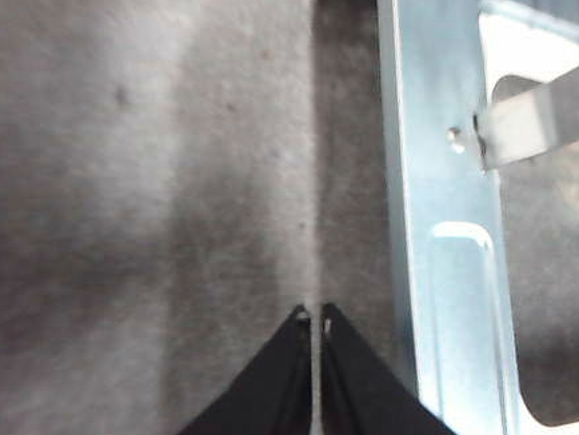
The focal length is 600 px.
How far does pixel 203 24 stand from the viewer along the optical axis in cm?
15.7

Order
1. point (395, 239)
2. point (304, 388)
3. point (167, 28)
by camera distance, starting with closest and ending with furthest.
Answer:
point (304, 388)
point (395, 239)
point (167, 28)

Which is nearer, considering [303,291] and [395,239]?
[395,239]

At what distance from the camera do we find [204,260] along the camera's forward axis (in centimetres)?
14.7

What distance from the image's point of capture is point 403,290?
127 millimetres

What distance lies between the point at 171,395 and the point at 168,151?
56 millimetres

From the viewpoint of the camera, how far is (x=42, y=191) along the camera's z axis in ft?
0.431

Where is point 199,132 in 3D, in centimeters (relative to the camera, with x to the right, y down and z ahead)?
(-2.3, -2.1, 15.2)

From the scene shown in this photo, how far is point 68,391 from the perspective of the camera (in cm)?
12.8

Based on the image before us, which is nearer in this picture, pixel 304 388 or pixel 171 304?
pixel 304 388

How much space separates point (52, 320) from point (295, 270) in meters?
0.059

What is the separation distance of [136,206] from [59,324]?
0.098 ft

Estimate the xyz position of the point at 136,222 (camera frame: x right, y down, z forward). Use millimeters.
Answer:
(-35, 1, 141)

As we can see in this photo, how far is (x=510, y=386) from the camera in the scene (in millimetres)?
135

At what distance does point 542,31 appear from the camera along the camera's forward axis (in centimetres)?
16.7

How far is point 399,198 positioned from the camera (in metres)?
0.129

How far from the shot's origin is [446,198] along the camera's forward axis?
13.4cm

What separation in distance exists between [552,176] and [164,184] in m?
0.149

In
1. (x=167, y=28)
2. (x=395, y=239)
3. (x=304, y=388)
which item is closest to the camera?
(x=304, y=388)

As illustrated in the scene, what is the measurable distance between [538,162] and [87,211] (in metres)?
0.161

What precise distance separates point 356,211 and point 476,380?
0.060 meters

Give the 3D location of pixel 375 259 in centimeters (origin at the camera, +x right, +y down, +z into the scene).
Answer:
(2.5, 1.2, 17.4)
